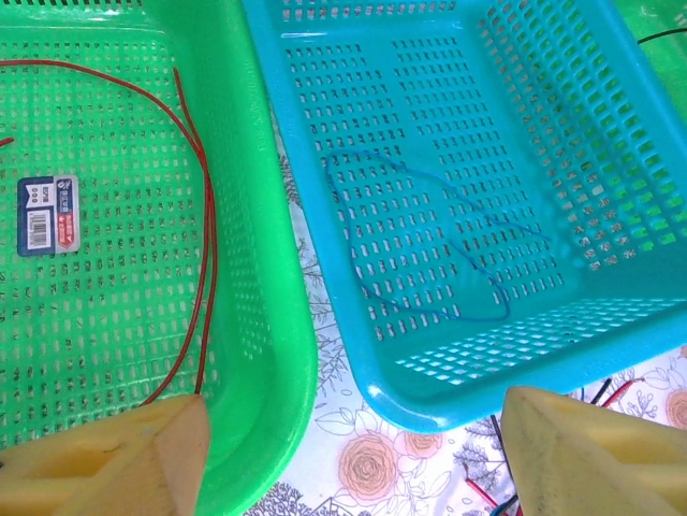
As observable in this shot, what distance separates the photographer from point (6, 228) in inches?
10.23

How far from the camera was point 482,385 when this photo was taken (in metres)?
0.191

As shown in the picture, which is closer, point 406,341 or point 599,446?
point 599,446

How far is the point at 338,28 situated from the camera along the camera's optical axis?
1.198 ft

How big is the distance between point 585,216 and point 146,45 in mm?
370

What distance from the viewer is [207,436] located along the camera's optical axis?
0.313 ft

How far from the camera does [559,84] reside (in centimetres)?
33.2

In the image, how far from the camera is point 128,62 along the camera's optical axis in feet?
1.034

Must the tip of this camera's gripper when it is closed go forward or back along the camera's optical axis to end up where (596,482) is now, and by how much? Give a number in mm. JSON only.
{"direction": "back", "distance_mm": 34}

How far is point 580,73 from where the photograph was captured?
319 millimetres

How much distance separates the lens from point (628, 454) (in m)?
0.072

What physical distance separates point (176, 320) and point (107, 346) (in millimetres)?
42

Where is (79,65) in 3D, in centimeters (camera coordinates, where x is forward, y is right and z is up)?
(30.6, -19.8, 14.3)

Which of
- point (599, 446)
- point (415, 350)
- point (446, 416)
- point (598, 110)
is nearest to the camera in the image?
point (599, 446)

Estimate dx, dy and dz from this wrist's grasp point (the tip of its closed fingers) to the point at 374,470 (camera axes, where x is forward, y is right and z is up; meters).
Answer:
(0.171, 0.015, -0.100)

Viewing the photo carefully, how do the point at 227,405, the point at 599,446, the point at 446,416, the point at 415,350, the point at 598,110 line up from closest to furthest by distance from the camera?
the point at 599,446 → the point at 446,416 → the point at 227,405 → the point at 415,350 → the point at 598,110

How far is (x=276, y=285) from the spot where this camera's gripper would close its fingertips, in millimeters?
108

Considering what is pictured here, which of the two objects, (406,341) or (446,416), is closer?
(446,416)

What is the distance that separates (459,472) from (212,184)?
0.841 ft

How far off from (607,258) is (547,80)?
152 mm

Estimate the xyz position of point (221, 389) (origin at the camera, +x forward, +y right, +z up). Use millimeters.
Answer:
(254, -77, -80)

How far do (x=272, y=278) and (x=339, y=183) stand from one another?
146 mm

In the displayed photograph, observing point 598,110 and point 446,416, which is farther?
point 598,110

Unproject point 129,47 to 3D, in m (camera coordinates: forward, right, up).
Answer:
(0.319, -0.168, 0.162)

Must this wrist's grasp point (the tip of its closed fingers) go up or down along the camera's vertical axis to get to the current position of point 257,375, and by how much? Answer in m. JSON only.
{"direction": "down", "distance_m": 0.027}

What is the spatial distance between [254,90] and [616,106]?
0.842 ft

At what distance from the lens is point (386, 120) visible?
35.2cm
